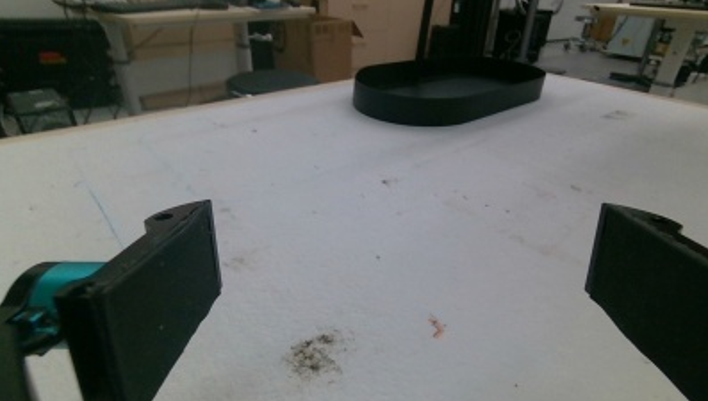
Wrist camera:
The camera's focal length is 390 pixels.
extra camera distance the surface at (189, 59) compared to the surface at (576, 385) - 1691 mm
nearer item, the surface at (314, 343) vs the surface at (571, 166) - The surface at (314, 343)
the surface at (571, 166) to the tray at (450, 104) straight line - 130 mm
